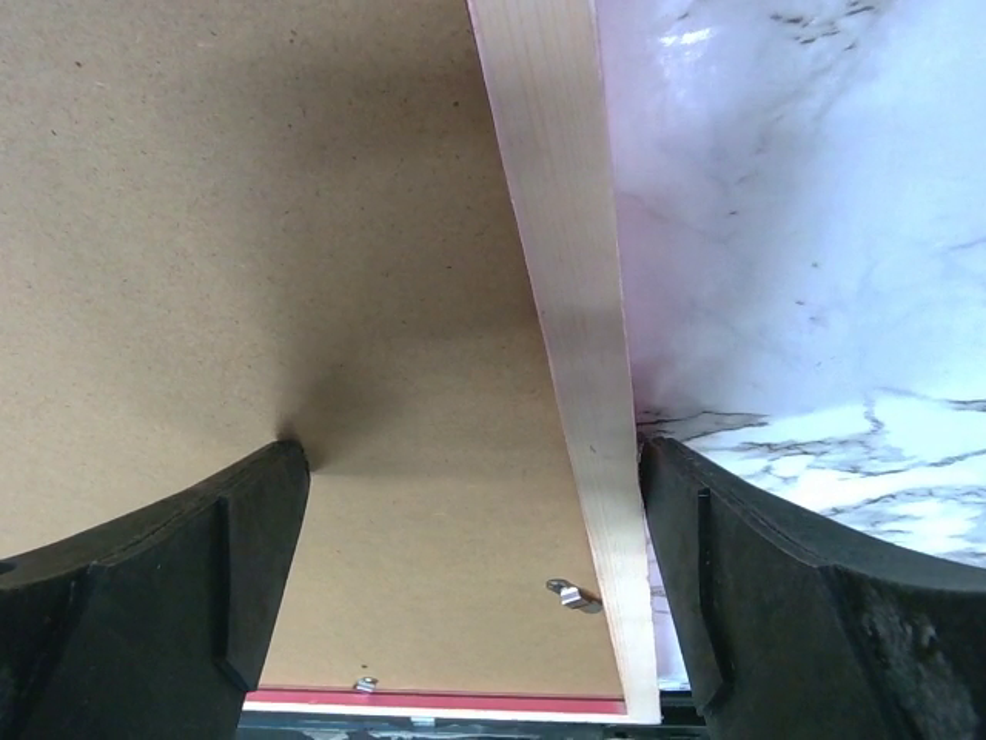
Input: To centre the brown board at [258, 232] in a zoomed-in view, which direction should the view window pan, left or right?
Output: left
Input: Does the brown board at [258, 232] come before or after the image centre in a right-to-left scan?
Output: after
